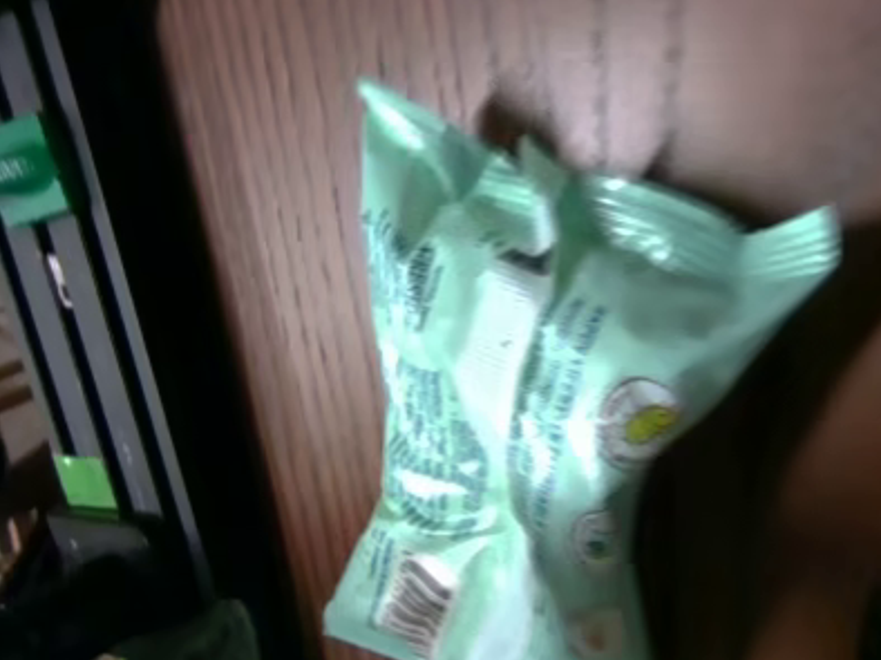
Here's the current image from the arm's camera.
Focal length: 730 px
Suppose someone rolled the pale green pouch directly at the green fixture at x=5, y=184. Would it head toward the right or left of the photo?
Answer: left
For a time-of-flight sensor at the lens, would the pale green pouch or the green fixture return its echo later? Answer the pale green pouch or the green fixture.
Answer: the green fixture
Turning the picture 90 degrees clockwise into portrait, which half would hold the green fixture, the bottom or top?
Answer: top
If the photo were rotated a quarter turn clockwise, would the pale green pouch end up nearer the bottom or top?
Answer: bottom
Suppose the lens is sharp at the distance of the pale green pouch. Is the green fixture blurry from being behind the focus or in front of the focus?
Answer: behind the focus
